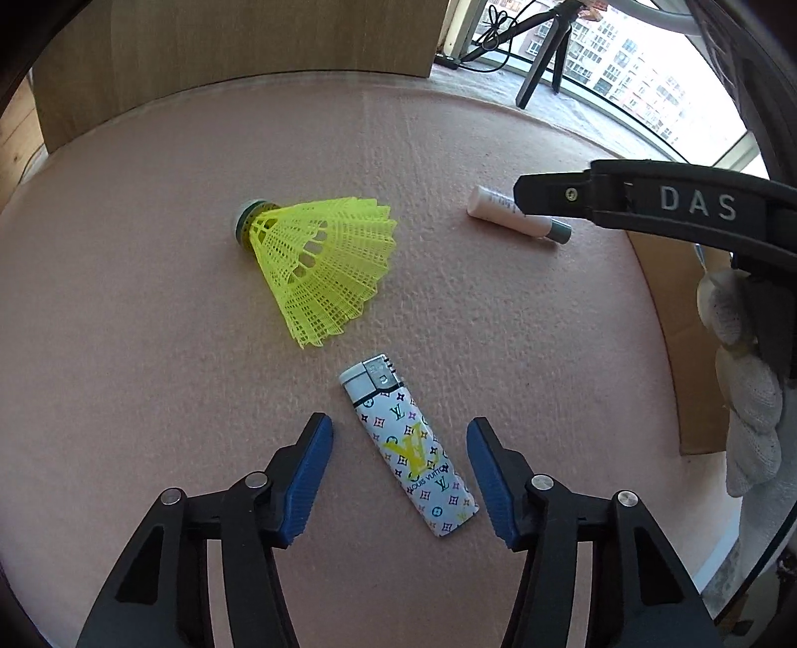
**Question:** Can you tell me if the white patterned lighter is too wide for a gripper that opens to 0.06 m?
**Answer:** No

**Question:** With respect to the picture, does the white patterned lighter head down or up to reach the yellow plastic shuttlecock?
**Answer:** Up

